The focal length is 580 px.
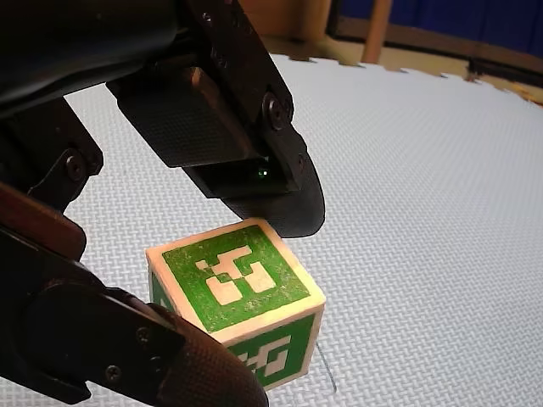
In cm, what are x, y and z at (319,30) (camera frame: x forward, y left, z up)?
(232.8, -38.0, 87.2)

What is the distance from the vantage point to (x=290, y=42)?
7.443 ft

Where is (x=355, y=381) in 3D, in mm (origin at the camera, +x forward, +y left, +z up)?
(230, -52, -63)

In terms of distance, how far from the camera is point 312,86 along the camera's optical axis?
1.638 ft

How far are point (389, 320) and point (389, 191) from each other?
0.123 m

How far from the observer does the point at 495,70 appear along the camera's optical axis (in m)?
2.025

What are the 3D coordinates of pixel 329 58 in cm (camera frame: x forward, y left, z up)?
(216.1, -38.9, 69.1)

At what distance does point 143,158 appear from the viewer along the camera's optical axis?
1.168 ft

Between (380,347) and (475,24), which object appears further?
(475,24)

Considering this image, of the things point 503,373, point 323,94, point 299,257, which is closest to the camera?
point 503,373

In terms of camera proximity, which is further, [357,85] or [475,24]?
[475,24]

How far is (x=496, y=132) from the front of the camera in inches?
19.27

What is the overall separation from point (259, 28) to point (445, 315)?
219.5cm

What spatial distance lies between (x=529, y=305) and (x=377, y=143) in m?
0.186

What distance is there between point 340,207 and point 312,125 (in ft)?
0.359

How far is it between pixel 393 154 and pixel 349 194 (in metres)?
0.079

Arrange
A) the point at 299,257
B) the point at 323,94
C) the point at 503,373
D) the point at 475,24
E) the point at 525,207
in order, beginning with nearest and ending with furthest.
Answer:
the point at 503,373 → the point at 299,257 → the point at 525,207 → the point at 323,94 → the point at 475,24

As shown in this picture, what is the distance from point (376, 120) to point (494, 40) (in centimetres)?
256.9

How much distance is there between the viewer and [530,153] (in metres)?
0.461

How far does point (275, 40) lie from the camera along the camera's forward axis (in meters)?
2.273

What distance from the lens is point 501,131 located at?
49.4 cm

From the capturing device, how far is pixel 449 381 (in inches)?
9.18

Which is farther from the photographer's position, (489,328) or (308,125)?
(308,125)
